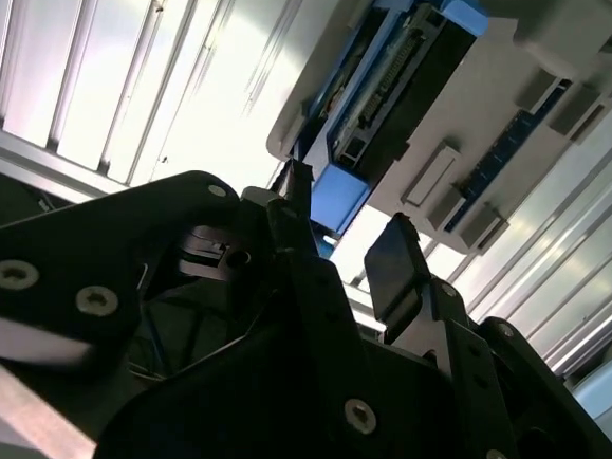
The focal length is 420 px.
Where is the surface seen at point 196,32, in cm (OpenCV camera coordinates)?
(-7.6, -13.6, 29.2)

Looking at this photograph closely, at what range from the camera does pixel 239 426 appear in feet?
0.212

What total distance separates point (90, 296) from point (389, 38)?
0.162 metres

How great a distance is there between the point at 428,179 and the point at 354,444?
0.952 ft

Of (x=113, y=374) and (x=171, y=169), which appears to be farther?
(x=171, y=169)

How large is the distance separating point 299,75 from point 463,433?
275 millimetres

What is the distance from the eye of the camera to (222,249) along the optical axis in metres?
0.107

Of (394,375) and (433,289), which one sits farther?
(433,289)

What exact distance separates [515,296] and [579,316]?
0.264ft

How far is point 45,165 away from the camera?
0.337 metres

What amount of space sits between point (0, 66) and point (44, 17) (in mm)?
51

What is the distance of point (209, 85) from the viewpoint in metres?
0.309

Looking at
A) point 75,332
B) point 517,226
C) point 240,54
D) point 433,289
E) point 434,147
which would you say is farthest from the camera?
point 517,226

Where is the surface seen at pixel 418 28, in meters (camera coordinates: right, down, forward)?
(0.041, -0.073, 0.151)

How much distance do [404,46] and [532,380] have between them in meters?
0.121

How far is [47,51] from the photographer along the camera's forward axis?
0.975ft

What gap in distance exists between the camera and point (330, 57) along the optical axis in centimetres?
29.7

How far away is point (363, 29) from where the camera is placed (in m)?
0.252

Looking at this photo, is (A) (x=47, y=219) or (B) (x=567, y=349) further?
(B) (x=567, y=349)

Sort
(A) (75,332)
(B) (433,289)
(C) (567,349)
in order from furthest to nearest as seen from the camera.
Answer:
1. (C) (567,349)
2. (B) (433,289)
3. (A) (75,332)

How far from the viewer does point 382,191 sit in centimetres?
34.1

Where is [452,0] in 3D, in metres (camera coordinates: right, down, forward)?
(0.049, -0.076, 0.137)

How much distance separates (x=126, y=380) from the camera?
6.9 centimetres
